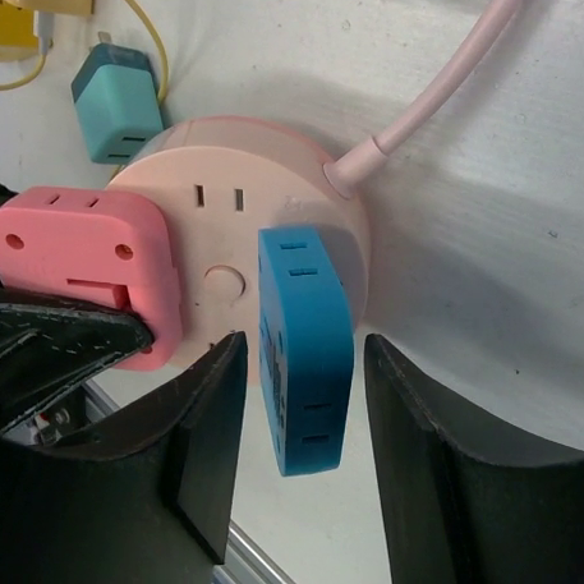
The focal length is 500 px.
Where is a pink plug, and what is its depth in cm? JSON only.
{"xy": [82, 258], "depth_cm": 15.6}
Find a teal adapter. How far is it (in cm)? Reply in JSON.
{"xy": [118, 99], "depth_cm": 23.2}
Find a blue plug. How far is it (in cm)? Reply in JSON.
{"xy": [303, 354], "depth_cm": 11.7}
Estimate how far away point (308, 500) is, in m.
0.264
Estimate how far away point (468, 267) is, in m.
0.170
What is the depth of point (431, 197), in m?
0.172
